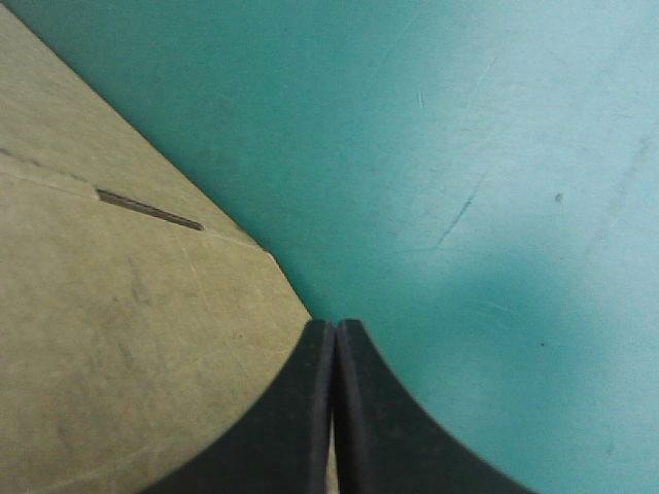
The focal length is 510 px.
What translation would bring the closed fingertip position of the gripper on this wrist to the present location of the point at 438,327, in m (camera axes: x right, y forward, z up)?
(0.049, 0.113, -0.016)

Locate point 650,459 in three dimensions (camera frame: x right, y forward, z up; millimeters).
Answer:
(129, 204, -95)

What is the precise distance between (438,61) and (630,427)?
177 mm

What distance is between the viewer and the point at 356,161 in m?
0.252

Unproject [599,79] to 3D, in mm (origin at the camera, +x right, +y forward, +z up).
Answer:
(113, 215, 60)

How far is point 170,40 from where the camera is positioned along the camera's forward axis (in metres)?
0.291

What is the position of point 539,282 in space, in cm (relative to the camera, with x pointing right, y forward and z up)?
(9.1, 22.1, -2.6)

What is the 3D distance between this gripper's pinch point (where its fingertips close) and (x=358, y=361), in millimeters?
27

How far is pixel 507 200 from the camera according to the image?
0.226 m

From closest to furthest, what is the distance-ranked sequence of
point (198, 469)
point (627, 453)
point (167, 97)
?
point (198, 469) < point (627, 453) < point (167, 97)

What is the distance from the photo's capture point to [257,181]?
270 mm

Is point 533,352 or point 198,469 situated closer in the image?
point 198,469

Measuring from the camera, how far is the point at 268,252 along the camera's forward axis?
0.872 ft

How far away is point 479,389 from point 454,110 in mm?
127

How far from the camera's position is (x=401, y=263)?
0.796ft

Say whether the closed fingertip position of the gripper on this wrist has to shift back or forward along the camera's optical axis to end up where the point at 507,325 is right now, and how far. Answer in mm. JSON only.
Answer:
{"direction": "forward", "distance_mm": 102}

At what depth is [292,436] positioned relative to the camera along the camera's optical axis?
72 millimetres

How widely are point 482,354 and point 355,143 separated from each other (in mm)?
115

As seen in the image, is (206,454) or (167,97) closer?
(206,454)

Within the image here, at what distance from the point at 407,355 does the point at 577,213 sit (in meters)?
0.098

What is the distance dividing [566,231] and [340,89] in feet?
0.410

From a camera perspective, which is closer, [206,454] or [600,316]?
[206,454]

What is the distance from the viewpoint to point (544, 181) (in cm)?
22.2

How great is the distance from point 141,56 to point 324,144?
0.418 ft

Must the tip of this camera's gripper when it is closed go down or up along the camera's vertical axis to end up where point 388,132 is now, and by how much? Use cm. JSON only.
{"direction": "up", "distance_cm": 7.6}

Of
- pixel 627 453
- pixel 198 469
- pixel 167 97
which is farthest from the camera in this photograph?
pixel 167 97

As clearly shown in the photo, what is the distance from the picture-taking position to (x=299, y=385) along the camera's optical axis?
88 millimetres
